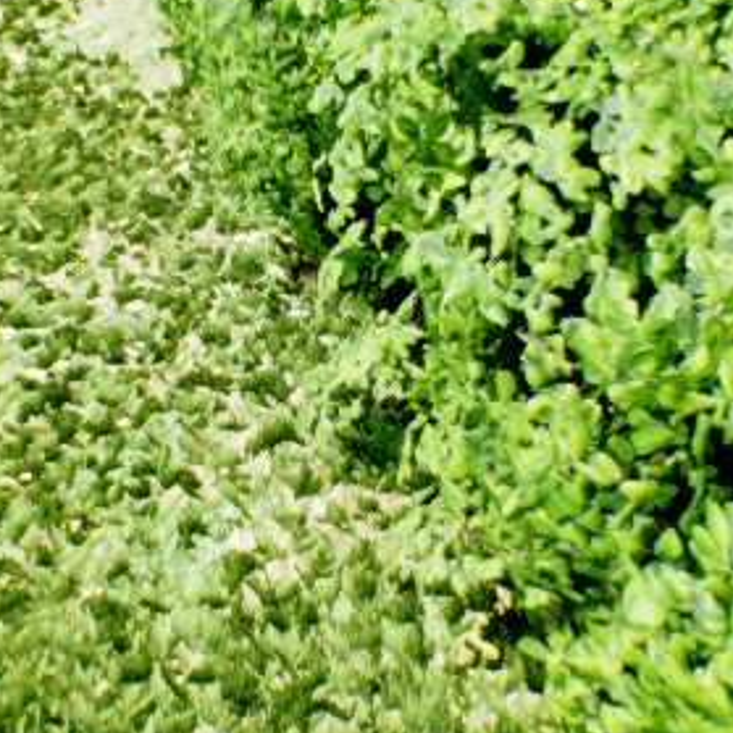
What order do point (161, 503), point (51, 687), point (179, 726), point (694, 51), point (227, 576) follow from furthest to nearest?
point (161, 503) > point (227, 576) > point (51, 687) > point (179, 726) > point (694, 51)

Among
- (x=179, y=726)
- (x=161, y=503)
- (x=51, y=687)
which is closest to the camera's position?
(x=179, y=726)

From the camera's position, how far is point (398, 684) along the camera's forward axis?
6.75ft

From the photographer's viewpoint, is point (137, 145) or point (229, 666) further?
point (137, 145)

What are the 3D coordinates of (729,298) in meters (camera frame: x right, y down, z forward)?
(0.47, -0.10, 1.18)

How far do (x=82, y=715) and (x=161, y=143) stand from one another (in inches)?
128

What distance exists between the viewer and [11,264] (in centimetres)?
355

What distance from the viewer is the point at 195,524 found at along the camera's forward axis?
98.6 inches

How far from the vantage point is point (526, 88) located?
1.78 m

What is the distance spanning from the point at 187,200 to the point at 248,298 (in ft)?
2.90

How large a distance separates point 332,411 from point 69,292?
139cm

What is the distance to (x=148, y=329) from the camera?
125 inches

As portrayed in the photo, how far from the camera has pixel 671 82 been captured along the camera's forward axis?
1589 millimetres

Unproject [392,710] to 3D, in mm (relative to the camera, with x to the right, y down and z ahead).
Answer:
(47, 813, 2105)

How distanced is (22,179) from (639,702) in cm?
402

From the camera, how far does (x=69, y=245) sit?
145 inches

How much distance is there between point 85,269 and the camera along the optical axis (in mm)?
3451

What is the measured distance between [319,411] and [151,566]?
0.77 meters

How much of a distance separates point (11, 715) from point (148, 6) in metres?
5.31

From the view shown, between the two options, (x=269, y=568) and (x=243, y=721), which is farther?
(x=269, y=568)

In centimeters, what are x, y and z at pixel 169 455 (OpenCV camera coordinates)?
(-66, 29, 273)

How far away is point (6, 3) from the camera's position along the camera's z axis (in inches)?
245

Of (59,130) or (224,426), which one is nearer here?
(224,426)
